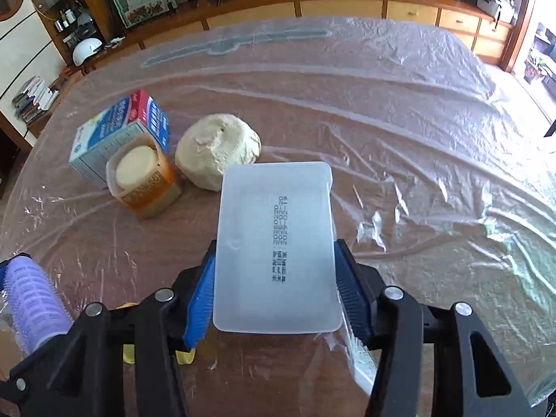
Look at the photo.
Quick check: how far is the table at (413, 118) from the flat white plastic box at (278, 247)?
15.4 centimeters

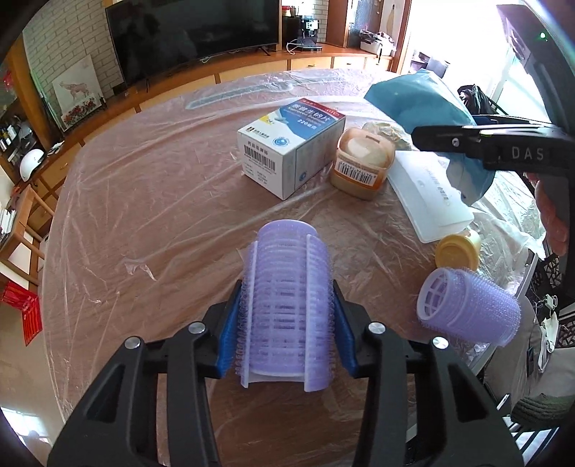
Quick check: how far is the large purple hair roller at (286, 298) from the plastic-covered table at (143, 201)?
15.4 centimeters

